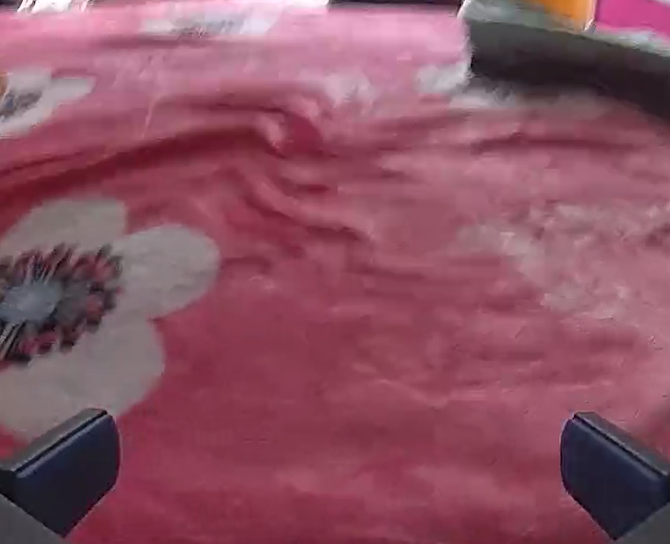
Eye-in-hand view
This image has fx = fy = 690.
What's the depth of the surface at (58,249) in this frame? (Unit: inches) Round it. ~17 inches
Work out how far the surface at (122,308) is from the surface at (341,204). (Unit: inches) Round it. ~7 inches
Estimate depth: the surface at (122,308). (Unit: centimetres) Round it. ~39 centimetres
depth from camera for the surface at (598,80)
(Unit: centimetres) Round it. ~76 centimetres
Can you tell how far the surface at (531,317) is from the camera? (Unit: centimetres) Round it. ~38 centimetres
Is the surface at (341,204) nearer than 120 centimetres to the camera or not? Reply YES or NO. YES
